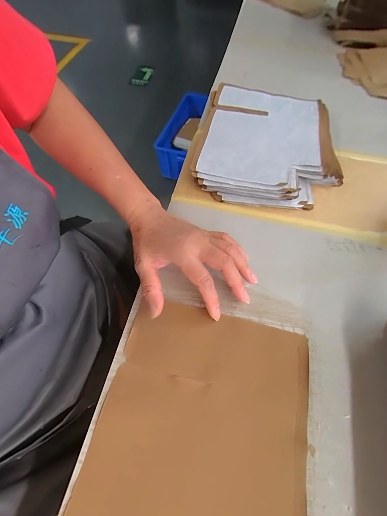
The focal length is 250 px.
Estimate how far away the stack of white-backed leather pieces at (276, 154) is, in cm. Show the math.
Opposite edges: (190, 167), (341, 167)
Actual size: about 25.4 cm
Size in the image = 341 - 190 = 151 px
Depth = focal length * actual size / size in the image = 250 * 25.4 / 151 = 42.1 cm
